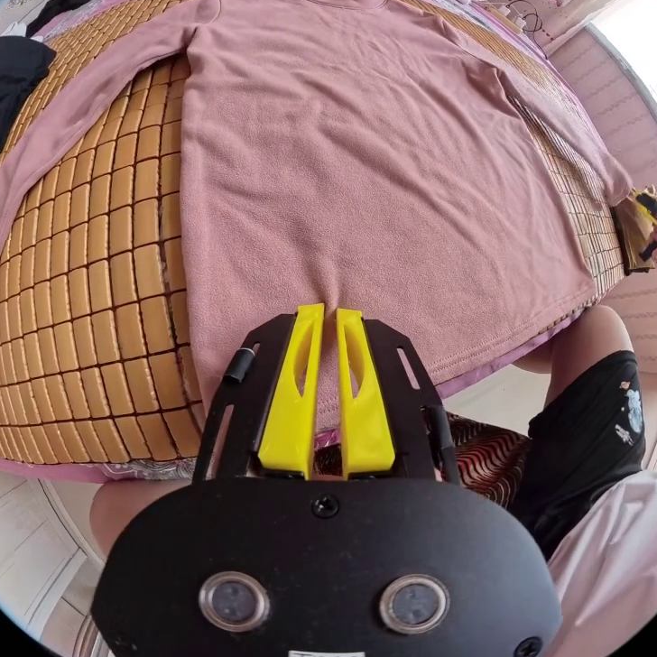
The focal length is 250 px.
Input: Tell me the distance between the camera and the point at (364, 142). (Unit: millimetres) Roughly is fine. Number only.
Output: 207
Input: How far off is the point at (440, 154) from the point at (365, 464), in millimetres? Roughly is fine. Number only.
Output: 306
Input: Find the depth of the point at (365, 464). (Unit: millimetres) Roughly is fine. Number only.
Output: 64
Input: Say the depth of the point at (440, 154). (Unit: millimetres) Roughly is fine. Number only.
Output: 227
